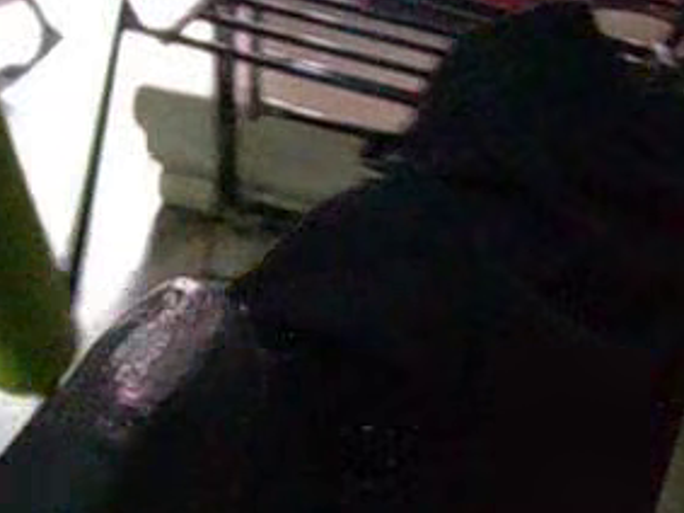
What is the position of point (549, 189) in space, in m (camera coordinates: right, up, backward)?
(0.051, 0.016, -0.233)

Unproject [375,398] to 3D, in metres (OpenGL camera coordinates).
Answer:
(0.008, -0.031, -0.215)

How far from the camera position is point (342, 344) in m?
0.213

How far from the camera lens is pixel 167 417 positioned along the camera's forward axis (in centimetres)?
7.9

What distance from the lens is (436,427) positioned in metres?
0.221

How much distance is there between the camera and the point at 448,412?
0.221 m

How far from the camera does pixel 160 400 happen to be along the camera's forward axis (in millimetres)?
79

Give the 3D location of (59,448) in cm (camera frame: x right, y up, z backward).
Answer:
(-2.0, -1.4, -7.2)

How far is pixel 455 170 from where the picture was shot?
0.235m

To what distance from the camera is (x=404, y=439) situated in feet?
0.722

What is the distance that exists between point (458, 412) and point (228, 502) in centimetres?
13.6

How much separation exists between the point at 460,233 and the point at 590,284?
1.54 inches

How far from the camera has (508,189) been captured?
0.234m

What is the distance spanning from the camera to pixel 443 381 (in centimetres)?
21.8
